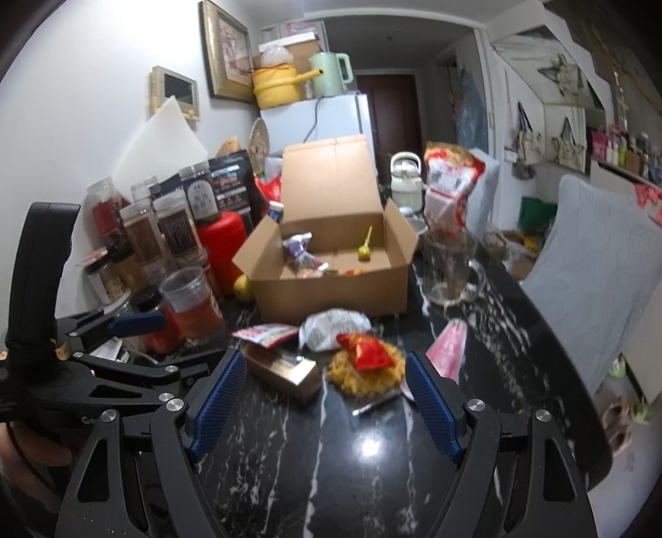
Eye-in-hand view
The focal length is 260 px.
[request] Next, the distance between the lollipop at (365, 250) and the kettle at (405, 182).
A) 0.33 m B) 0.16 m C) 0.07 m D) 0.69 m
[reply] A)
[request] Estimate the distance from the camera to the gold box at (285, 372).
A) 0.58 m B) 0.27 m
[reply] B)
[request] Length of the straight line joining the yellow-and-red noodle pack at (366, 364) and the red-and-white bag at (449, 182)?
A) 0.27 m B) 0.42 m
[reply] B)
[request] Tell me the depth offset from the lollipop at (365, 250) to the white fridge at (327, 120).
A) 0.48 m B) 0.98 m
[reply] A)
